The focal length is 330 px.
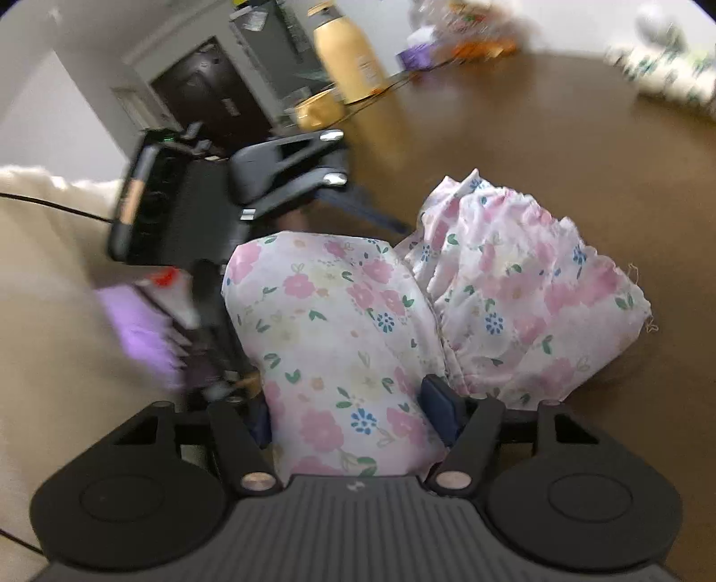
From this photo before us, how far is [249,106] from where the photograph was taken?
11.692 feet

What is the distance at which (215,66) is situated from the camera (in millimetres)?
3130

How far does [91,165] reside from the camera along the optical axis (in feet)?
6.75

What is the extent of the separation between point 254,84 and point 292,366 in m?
4.53

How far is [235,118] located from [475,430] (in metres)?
4.62

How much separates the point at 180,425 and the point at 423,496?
64 millimetres

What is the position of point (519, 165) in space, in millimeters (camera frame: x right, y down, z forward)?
(162, -143, 288)

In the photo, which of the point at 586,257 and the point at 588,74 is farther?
the point at 588,74

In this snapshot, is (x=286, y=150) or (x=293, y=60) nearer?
(x=286, y=150)

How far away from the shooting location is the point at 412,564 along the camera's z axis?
36 mm

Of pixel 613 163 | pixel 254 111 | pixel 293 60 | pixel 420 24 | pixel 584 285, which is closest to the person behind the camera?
pixel 584 285

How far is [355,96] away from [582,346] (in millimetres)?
870

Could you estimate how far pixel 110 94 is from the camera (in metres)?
2.21

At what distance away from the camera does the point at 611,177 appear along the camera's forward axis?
0.22 metres

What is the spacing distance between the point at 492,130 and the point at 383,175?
0.522 feet

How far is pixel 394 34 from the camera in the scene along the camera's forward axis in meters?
1.12

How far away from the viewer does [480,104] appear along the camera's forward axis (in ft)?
1.46

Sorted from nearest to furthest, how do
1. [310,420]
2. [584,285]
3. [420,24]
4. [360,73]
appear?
[310,420] → [584,285] → [360,73] → [420,24]

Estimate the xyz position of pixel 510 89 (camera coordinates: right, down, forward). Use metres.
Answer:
(0.261, -0.378, 0.445)

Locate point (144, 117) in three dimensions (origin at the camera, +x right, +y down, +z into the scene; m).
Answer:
(-2.541, -2.247, 2.849)

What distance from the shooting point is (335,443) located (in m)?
0.11

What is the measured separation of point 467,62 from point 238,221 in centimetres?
86.0

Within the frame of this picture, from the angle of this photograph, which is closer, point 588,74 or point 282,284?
point 282,284
